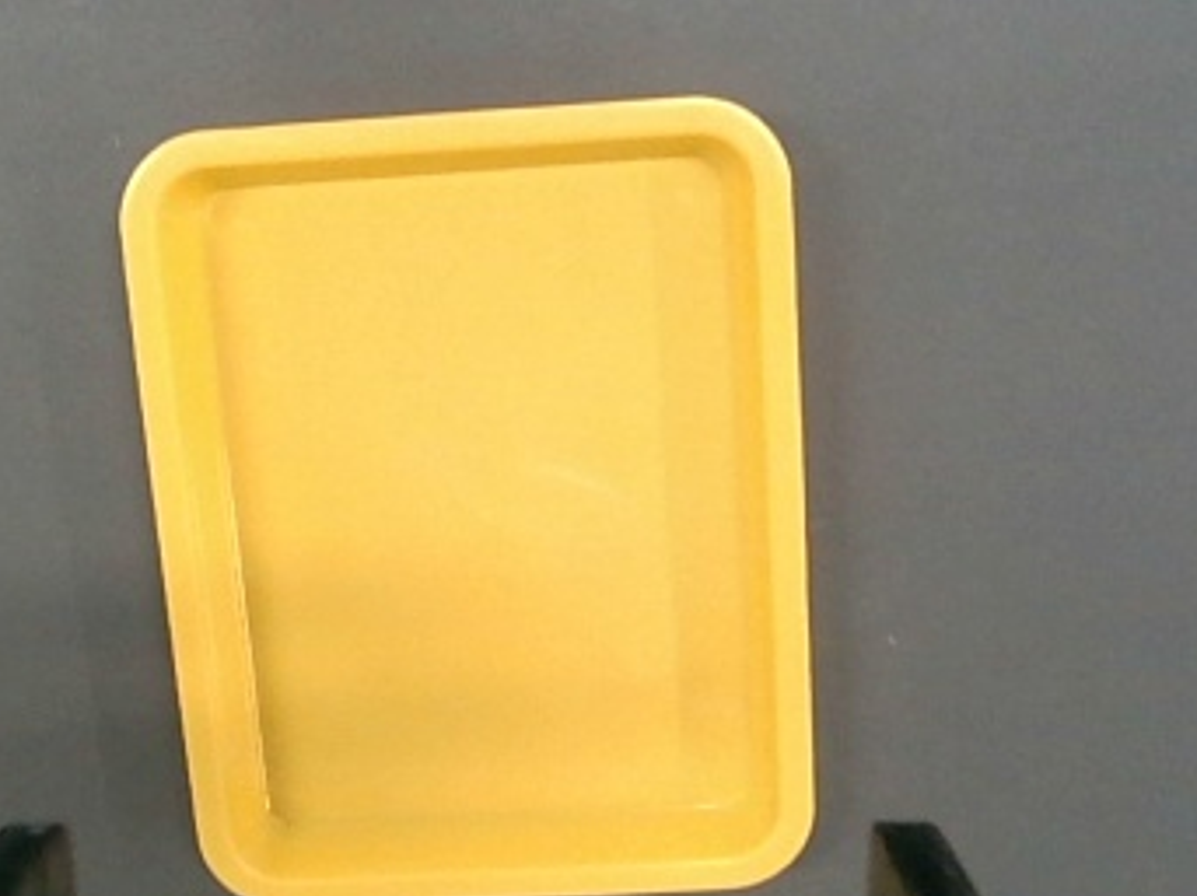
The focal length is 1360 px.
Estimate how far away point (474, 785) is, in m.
0.603
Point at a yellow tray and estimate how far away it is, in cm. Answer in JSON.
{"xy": [467, 362], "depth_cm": 56.8}
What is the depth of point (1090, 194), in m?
0.547
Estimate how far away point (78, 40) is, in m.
0.554
